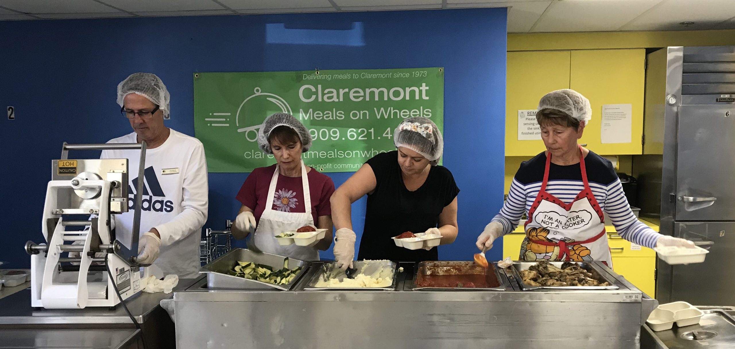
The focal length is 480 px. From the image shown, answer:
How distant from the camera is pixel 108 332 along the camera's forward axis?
1.65m

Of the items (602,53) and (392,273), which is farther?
(602,53)

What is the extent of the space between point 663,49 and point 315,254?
11.3 ft

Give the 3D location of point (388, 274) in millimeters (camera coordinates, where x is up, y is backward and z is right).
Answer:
(-407, -1951, 85)

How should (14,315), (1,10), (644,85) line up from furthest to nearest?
1. (644,85)
2. (1,10)
3. (14,315)

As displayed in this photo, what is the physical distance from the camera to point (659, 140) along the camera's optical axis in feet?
13.3

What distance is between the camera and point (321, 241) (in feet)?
8.02

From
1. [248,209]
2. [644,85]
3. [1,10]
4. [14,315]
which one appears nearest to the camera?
[14,315]

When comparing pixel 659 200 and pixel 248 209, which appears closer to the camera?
pixel 248 209

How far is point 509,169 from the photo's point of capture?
4.76 m

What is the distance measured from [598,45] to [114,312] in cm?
430

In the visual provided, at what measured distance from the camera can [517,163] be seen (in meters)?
4.74

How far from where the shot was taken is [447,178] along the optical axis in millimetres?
2436

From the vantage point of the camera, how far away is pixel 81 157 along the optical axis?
12.2 feet

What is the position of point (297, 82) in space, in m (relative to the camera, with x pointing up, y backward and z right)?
(0.70, -3.64, -0.54)

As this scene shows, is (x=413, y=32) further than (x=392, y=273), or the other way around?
(x=413, y=32)

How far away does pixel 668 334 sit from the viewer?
174 cm

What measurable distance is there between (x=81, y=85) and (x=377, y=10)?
94.2 inches

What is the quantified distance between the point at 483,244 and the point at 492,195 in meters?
1.51

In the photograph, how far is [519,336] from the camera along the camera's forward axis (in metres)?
1.63

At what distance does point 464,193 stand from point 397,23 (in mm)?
1375

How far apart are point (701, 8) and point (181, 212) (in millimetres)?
3892

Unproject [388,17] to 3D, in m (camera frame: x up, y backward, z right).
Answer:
(1.18, -3.57, 0.16)
